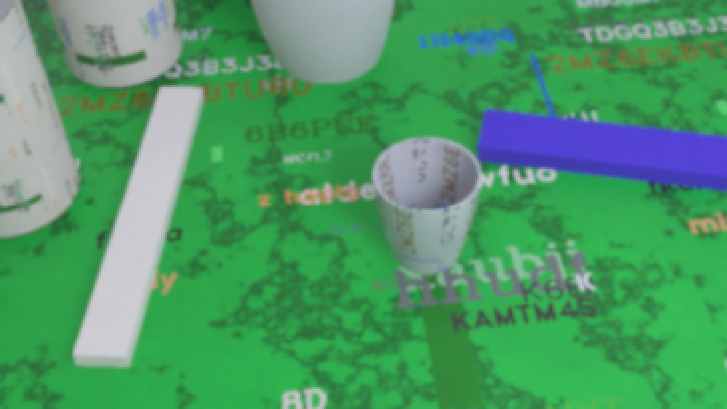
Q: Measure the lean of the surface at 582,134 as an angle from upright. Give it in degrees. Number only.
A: 90
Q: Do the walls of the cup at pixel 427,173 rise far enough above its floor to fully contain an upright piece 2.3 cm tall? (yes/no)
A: Yes
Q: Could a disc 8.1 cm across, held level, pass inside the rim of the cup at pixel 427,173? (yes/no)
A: No
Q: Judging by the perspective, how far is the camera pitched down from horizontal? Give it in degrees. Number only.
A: 46
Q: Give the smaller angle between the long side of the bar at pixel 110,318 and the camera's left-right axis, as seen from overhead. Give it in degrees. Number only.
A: 86
